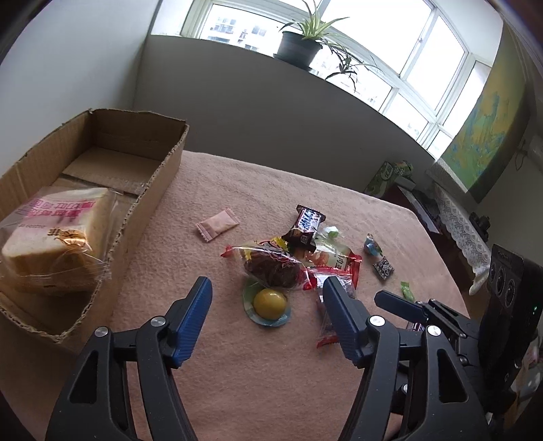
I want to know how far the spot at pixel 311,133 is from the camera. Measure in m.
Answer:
Around 0.730 metres.
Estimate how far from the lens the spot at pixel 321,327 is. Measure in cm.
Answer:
Roughly 17.0 centimetres.
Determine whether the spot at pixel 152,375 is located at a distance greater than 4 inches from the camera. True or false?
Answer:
False.
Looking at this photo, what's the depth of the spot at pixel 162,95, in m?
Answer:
0.515 metres, roughly.
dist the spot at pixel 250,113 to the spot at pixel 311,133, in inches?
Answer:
approx 9.7 inches
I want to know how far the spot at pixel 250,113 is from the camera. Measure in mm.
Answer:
I'd estimate 637 millimetres.
